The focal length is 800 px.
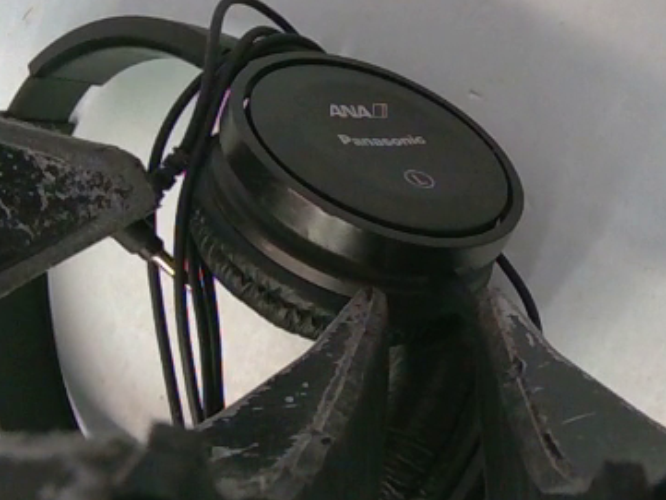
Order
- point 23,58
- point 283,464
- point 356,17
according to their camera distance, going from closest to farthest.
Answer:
point 283,464 < point 356,17 < point 23,58

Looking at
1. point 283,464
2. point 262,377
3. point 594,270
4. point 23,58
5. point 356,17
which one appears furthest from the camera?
point 23,58

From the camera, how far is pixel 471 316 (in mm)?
156

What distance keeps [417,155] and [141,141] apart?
0.109m

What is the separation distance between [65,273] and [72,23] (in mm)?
79

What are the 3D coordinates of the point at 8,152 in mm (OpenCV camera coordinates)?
(-59, -18, 153)

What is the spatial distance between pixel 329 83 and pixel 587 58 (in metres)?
0.063

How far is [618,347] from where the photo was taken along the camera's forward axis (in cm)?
18.8

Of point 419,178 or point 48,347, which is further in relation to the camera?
point 48,347

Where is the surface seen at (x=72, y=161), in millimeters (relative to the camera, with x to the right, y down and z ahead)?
(-49, -17, 159)

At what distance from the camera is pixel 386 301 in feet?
0.478

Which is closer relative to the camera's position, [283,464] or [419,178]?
[283,464]

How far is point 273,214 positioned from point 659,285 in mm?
95

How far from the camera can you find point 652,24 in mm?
178

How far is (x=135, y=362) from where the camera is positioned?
254 millimetres

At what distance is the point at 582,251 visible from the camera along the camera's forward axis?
0.190 m

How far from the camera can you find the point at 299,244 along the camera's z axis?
15.1cm

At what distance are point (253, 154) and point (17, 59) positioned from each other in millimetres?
149

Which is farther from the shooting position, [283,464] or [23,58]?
[23,58]

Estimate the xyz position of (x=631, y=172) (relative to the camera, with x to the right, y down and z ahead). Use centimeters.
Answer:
(7.2, -1.9, 18.3)

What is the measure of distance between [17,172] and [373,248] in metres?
0.068

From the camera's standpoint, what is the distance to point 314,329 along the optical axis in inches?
6.10

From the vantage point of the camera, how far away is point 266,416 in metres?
0.090
